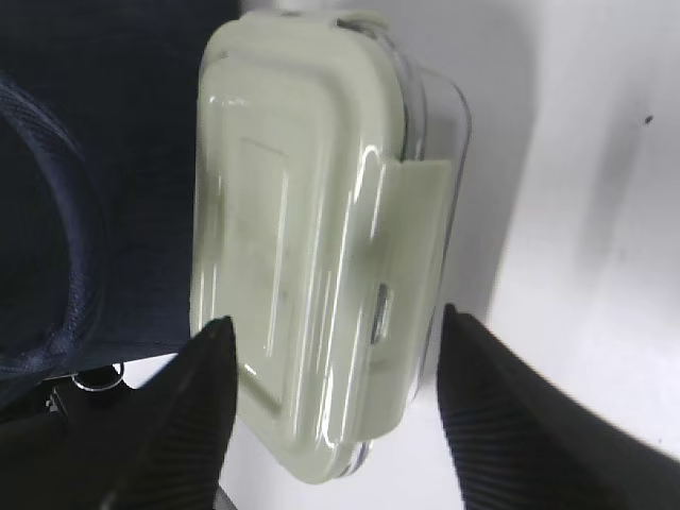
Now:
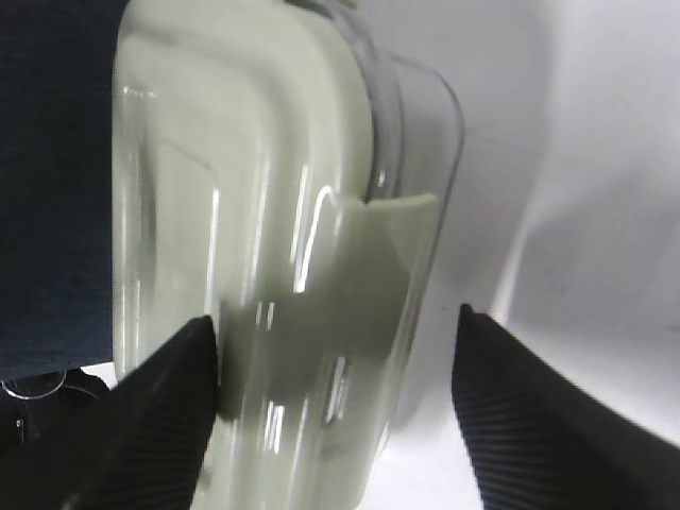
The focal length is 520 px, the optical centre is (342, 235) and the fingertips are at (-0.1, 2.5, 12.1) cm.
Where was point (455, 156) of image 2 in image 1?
[465, 142]
